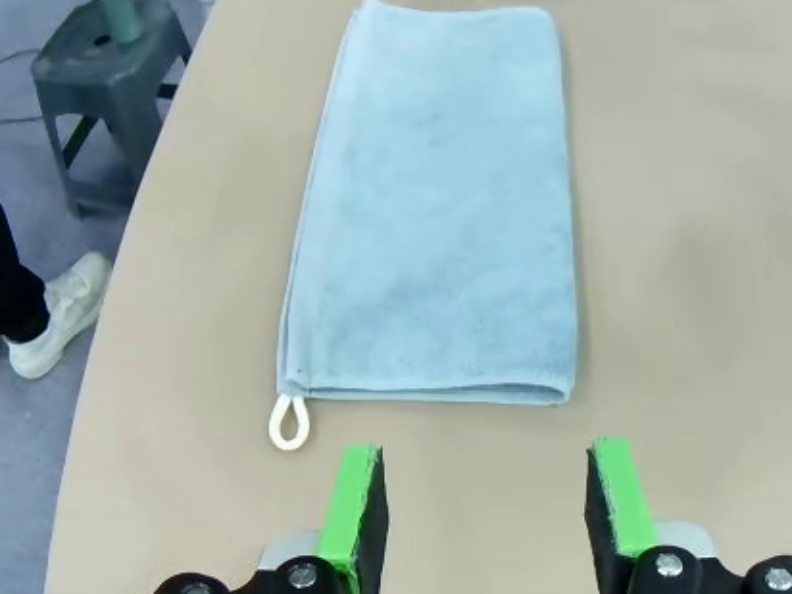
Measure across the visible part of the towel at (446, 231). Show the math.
Actual size ≈ 17.9 cm
Edge pixels: (299, 224), (573, 237)
Apparent size = sqrt((573 - 299)^2 + (237 - 224)^2) = 274 px
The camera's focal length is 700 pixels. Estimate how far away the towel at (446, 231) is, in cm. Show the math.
Depth = focal length * actual size / apparent size = 700 * 17.9 / 274 = 45.7 cm
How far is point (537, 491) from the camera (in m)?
0.369
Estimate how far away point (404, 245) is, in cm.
43.8
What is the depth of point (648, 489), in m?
0.376
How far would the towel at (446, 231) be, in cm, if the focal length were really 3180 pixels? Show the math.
Depth = focal length * actual size / apparent size = 3180 * 17.9 / 274 = 207.7 cm
